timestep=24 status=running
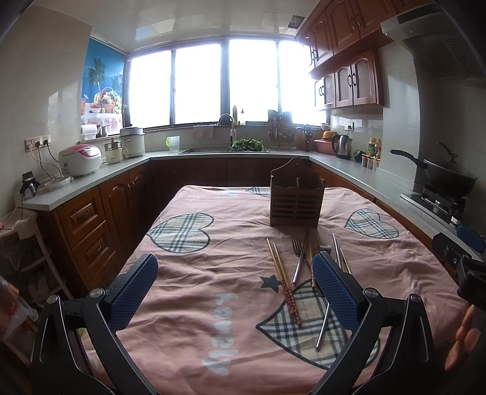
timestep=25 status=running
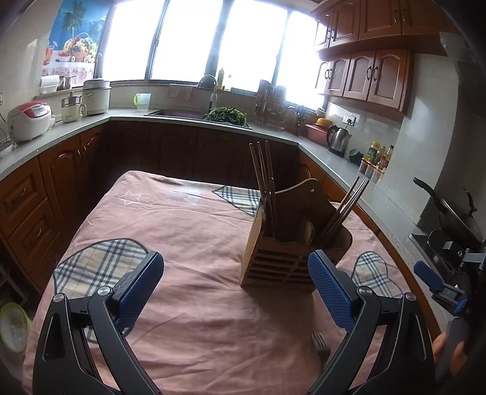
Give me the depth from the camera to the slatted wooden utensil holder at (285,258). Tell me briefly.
9.8 inches from the camera.
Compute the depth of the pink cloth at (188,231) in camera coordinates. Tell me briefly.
Looks like 14.6 inches.
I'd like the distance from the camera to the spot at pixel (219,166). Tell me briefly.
About 52.7 inches from the camera.
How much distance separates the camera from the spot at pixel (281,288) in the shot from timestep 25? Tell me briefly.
It's about 11.5 inches away.
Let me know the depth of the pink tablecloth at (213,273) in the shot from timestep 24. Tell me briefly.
Somewhere near 13.0 inches.
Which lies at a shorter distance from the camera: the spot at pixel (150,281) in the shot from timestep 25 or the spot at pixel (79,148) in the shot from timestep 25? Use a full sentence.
The nearer one is the spot at pixel (150,281) in the shot from timestep 25.
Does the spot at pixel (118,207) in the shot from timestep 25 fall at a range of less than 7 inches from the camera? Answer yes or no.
no
